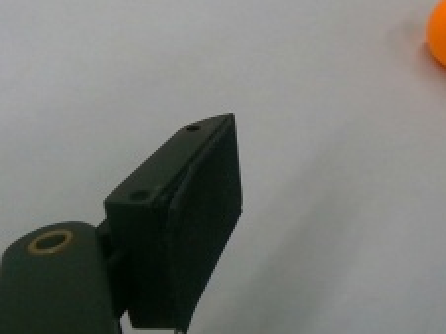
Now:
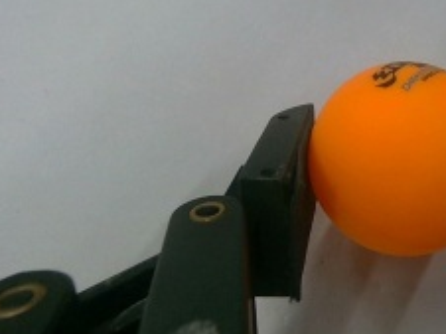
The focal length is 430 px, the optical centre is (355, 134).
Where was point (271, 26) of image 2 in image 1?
out of view
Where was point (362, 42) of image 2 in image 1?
out of view
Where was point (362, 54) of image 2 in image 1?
out of view
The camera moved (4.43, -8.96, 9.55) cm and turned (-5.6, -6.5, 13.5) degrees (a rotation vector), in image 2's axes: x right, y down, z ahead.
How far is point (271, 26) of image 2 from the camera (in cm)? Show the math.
Match in image 1: out of view, so can't triangulate
Depth by eye ≈ 15.2 cm
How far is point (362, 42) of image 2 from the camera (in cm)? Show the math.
Match in image 1: out of view, so can't triangulate
Depth by eye ≈ 15.1 cm
